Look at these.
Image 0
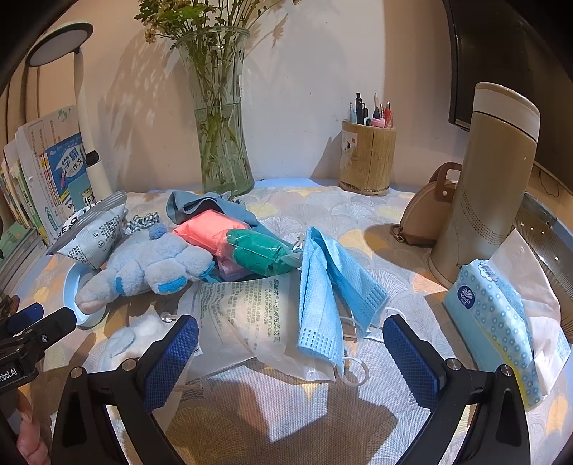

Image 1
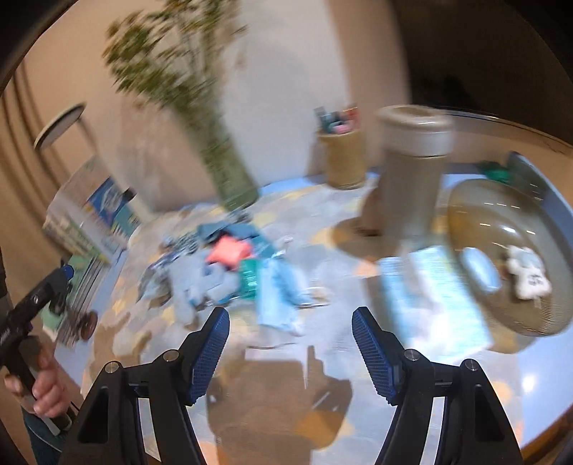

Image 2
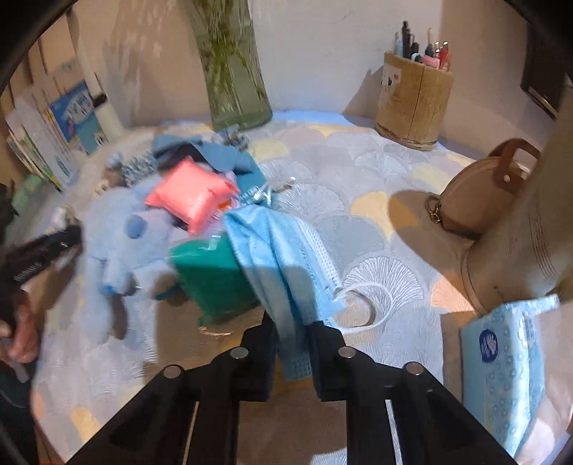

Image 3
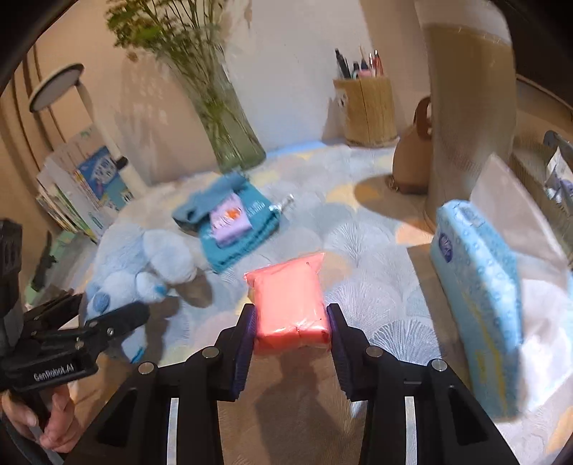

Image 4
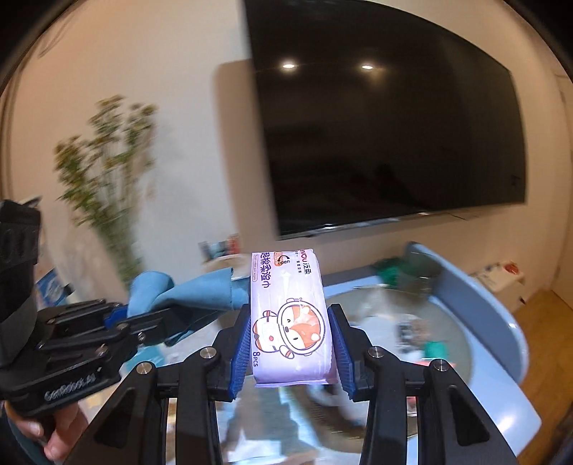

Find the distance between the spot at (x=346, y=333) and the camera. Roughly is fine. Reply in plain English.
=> 89 mm, roughly.
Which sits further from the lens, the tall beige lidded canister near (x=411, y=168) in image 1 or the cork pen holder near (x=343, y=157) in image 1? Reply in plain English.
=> The cork pen holder sits farther back.
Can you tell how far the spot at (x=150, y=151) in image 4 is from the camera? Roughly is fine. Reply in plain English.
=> Looks like 393 mm.
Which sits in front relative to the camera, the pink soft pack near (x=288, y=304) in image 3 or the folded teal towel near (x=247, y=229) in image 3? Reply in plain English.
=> Pretty sure it's the pink soft pack.
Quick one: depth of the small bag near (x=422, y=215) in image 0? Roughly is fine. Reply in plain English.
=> Close to 203 mm.
